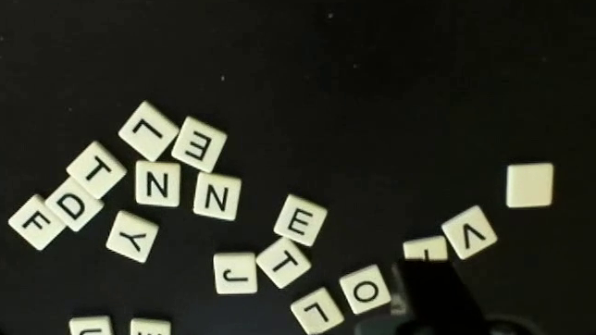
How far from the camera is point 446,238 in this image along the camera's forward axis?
300mm

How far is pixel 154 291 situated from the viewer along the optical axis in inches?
12.23

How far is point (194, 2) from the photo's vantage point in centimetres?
27.3

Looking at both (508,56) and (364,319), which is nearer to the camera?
(508,56)

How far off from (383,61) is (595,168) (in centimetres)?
10.2

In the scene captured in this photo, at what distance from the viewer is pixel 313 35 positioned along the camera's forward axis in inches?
10.85

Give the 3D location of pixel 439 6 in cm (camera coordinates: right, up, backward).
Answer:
(5.5, 6.3, -27.1)

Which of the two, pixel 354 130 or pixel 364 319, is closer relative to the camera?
pixel 354 130

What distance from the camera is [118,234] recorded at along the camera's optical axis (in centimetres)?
30.2

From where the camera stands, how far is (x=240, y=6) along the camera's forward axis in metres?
0.273

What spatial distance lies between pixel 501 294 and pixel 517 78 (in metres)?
0.099

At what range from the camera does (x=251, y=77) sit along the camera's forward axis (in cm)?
28.1

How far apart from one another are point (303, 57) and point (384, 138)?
48 mm

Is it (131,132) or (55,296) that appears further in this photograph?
(55,296)

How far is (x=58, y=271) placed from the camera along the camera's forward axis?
0.309 m

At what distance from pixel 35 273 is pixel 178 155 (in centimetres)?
9.0

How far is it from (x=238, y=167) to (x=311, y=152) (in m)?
0.032

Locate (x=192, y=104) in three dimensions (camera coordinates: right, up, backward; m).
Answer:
(-0.044, 0.026, -0.285)

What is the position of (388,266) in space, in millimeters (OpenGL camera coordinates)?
(41, -45, -304)

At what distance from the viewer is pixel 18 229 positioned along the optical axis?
303 mm

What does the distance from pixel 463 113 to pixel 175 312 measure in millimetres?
158
